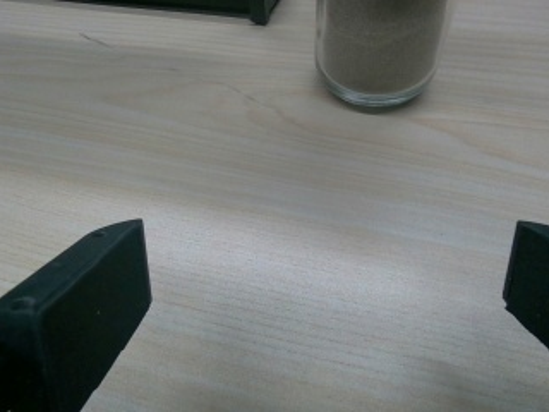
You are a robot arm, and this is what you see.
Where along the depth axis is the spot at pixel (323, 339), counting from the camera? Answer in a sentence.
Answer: Along the camera's viewing axis, the spot at pixel (323, 339) is 15 cm out.
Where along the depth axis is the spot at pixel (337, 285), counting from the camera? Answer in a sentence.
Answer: Along the camera's viewing axis, the spot at pixel (337, 285) is 17 cm out.
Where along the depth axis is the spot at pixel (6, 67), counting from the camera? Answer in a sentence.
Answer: Along the camera's viewing axis, the spot at pixel (6, 67) is 29 cm out.
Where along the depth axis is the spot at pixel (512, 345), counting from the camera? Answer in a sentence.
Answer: Along the camera's viewing axis, the spot at pixel (512, 345) is 14 cm out.
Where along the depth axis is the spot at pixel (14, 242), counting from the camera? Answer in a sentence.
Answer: Along the camera's viewing axis, the spot at pixel (14, 242) is 19 cm out.
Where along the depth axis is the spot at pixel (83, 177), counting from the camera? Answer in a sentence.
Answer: Along the camera's viewing axis, the spot at pixel (83, 177) is 22 cm out.
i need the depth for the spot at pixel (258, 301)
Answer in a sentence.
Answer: The spot at pixel (258, 301) appears at a camera distance of 16 cm.
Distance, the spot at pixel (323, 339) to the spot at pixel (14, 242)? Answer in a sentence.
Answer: In the real scene, the spot at pixel (323, 339) and the spot at pixel (14, 242) are separated by 16 cm, point to point.
